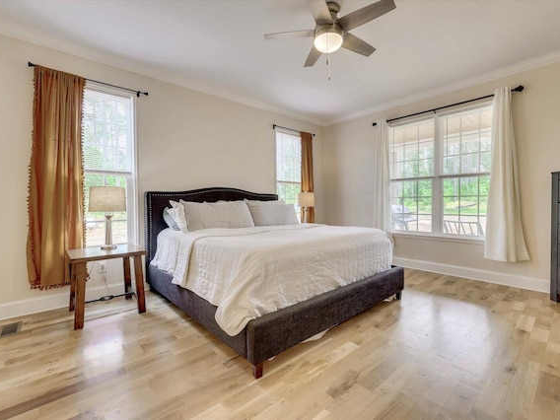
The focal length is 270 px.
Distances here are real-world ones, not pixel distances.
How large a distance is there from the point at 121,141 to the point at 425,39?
3.47 metres

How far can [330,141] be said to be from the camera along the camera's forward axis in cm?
546

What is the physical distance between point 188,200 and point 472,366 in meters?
3.26

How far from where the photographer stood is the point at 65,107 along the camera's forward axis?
2.76m

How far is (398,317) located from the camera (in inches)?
97.2

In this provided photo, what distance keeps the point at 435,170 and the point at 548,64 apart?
1.63 m

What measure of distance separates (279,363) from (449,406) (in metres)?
0.98

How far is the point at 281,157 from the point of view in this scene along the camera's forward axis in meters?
4.88

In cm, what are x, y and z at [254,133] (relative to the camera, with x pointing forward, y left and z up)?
(443, 40, 125)

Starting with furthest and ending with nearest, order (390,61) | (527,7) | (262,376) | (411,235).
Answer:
(411,235)
(390,61)
(527,7)
(262,376)

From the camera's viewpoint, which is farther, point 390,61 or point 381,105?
point 381,105

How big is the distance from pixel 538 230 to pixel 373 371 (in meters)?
2.98

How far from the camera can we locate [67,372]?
1744 millimetres

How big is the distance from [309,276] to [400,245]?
3.00m

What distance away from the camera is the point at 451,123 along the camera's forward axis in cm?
386

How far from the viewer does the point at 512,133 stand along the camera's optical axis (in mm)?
3235

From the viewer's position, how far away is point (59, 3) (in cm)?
224

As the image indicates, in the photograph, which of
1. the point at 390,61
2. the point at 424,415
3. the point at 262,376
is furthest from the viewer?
the point at 390,61

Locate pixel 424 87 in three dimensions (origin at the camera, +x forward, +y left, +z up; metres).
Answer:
(3.86, -2.09, 1.77)

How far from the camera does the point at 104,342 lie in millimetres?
2103

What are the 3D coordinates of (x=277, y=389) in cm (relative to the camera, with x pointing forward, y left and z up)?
(156, 1, -104)

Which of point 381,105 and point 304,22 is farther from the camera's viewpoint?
point 381,105

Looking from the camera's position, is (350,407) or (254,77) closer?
(350,407)
